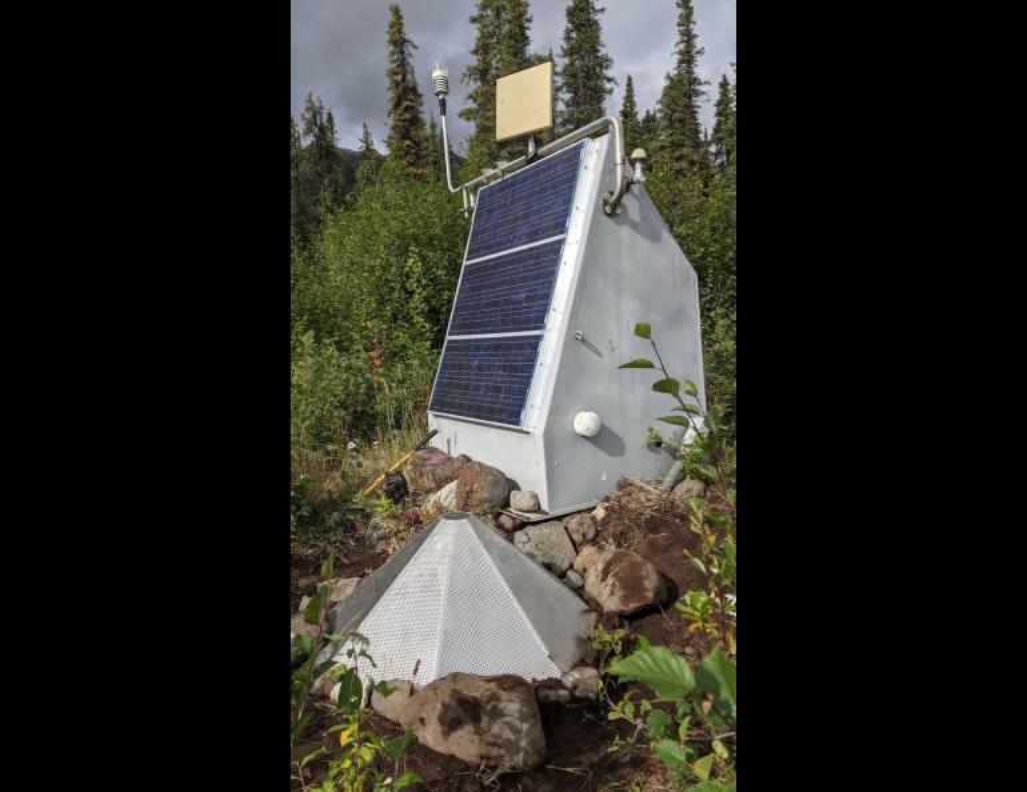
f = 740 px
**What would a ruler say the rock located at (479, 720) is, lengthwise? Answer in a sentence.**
The real-world length of the rock located at (479, 720) comes to approximately 0.49 m.

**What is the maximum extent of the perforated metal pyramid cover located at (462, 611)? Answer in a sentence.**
In real life, the perforated metal pyramid cover located at (462, 611) is about 1.05 m long.

